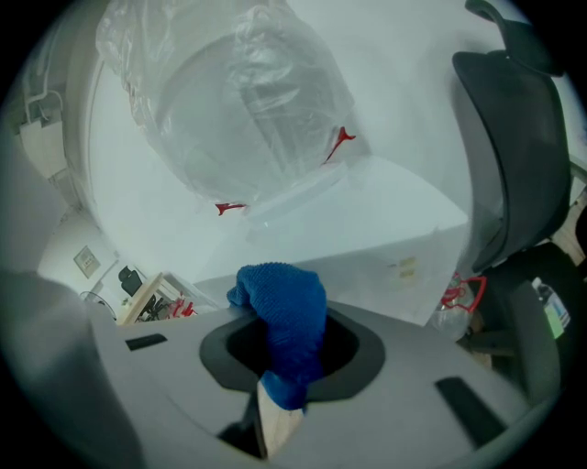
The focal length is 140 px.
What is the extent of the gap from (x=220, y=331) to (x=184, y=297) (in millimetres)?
1355

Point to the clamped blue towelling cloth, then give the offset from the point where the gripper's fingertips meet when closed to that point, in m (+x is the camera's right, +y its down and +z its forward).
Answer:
[287, 300], offset (0.003, -0.016, -0.037)

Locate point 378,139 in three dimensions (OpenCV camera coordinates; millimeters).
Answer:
(179, -196, 237)

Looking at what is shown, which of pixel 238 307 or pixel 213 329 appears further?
pixel 238 307

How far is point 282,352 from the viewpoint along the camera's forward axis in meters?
0.06

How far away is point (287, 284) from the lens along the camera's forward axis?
0.07 meters

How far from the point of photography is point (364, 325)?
62 mm

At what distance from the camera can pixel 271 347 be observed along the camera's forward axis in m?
0.06

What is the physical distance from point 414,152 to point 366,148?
0.374ft

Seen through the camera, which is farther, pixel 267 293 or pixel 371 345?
pixel 267 293

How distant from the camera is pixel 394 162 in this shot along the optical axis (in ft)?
0.83

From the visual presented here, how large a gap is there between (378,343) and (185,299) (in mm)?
1399

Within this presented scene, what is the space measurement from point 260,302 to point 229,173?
120mm

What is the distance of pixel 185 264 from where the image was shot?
0.72 meters

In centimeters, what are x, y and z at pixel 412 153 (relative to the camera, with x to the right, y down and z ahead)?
(26.3, -17.4, 22.9)

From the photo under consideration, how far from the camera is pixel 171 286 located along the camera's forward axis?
3.046 ft

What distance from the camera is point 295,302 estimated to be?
0.07 metres

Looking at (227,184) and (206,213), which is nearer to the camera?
(227,184)
